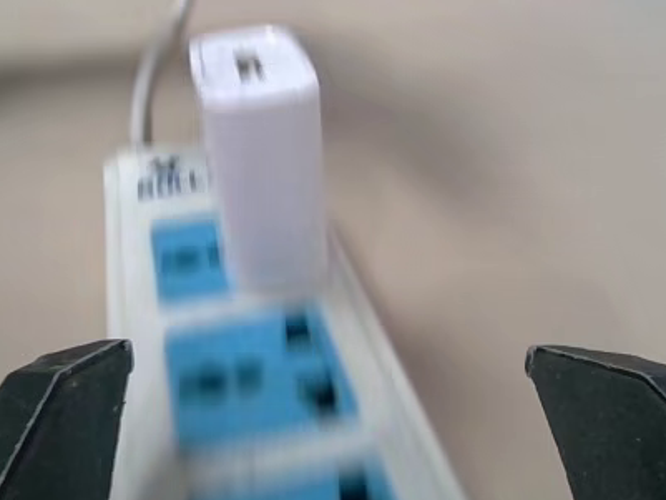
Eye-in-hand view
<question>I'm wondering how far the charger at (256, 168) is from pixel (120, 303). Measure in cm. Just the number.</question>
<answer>4.8</answer>
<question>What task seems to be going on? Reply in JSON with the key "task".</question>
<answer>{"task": "plugging a charger into a power strip or unplugging it"}</answer>
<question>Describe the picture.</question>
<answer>A blurry close-up shows a white power adapter on a white power strip with blue socket panels, resting on a pale beige surface, with dark gripper fingers at both sides.</answer>
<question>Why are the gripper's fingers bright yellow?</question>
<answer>They aren't yellow; the gripper's fingers are black or dark grey.</answer>
